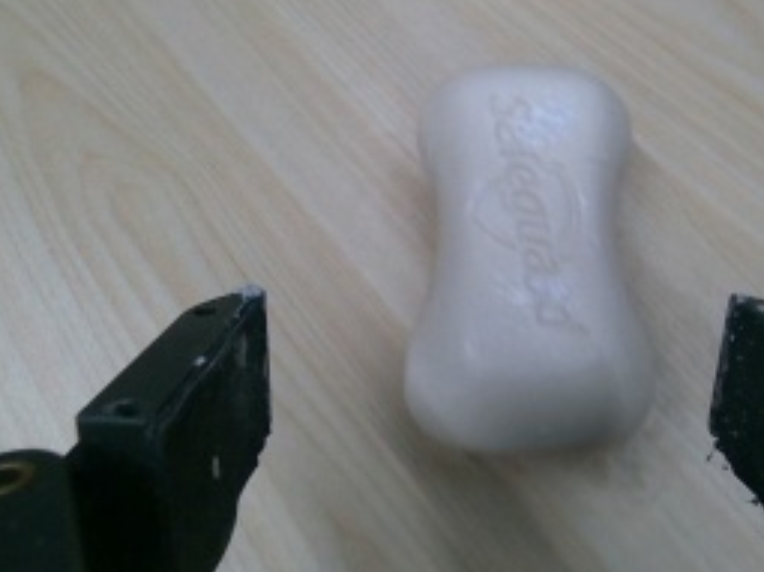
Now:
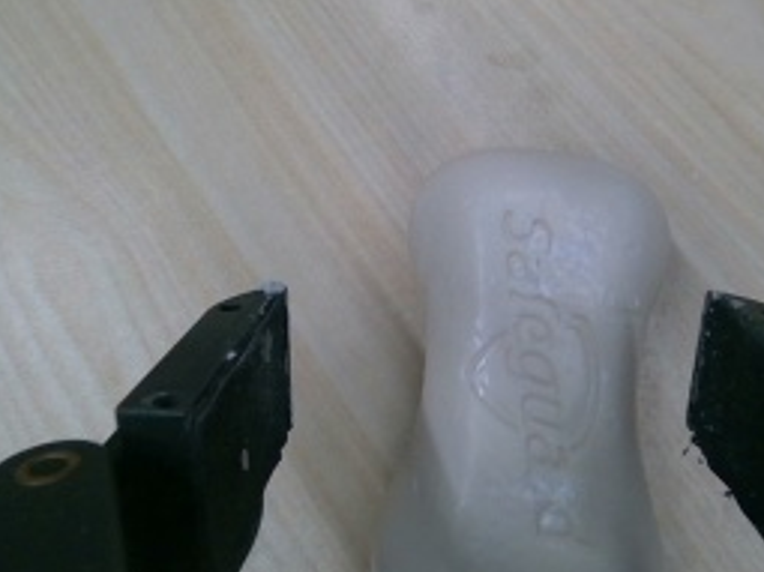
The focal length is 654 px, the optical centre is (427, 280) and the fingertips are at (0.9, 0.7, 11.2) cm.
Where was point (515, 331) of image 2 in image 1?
[507, 178]
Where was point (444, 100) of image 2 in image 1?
[439, 57]
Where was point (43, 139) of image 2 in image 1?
[116, 109]
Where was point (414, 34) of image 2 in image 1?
[411, 12]
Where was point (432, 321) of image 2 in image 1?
[440, 186]
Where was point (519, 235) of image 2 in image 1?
[504, 110]
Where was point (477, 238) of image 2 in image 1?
[471, 116]
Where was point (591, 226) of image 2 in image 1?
[562, 99]
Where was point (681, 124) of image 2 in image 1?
[636, 59]
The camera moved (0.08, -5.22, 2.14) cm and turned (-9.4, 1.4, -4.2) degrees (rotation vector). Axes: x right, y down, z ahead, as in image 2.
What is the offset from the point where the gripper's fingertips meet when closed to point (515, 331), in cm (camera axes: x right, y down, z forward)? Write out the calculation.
Same point in image 1: (507, 178)
Lens distortion: small
With the camera's turn undone = (507, 178) rotated by (9.4, -1.4, 4.2) degrees = (505, 71)
Disparity in y = 71 - 331 = -260 px
Pixels from centre = 71 - 280 = -209 px
Depth = (focal length * move down - pixels from centre * move ahead) / disparity = (654 * (-5.22) - (-209) * 2.14) / (-260) = (-3413.88 - (-447.26)) / (-260) = -2966.62 / (-260) = 11.4 cm
Right of the camera = (x - centre x) * depth / focal length = (515 - 427) * 11.4 / 654 = 1.5 cm
Down from the camera = (y - centre y) * depth / focal length = (331 - 280) * 11.4 / 654 = 0.9 cm
Offset = (right, down, depth) - fingertips = (1.5, 0.9, 11.4) - (0.9, 0.7, 11.2) = (0.6, 0.2, 0.2) cm
Is that point where the fingertips would close? yes
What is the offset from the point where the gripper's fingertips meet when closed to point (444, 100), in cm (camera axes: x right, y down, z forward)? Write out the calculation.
Same point in image 1: (439, 57)
Lens distortion: small
With the camera's turn undone = (439, 57) rotated by (9.4, -1.4, 4.2) degrees = (445, -70)
Disparity in y = -70 - 100 = -170 px
Pixels from centre = -70 - 280 = -350 px
Depth = (focal length * move down - pixels from centre * move ahead) / disparity = (654 * (-5.22) - (-350) * 2.14) / (-170) = (-3413.88 - (-749)) / (-170) = -2664.88 / (-170) = 15.7 cm
Right of the camera = (x - centre x) * depth / focal length = (444 - 427) * 15.7 / 654 = 0.4 cm
Down from the camera = (y - centre y) * depth / focal length = (100 - 280) * 15.7 / 654 = -4.3 cm
Offset = (right, down, depth) - fingertips = (0.4, -4.3, 15.7) - (0.9, 0.7, 11.2) = (-0.5, -5.0, 4.5) cm
Is that point where the fingertips would close? no
